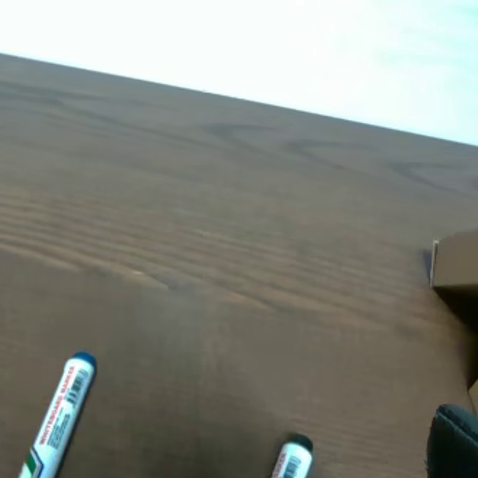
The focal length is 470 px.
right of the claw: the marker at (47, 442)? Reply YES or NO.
NO
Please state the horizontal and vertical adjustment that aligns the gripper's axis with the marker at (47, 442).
3 inches to the left, 4 inches down
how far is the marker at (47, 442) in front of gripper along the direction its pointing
About 3 inches
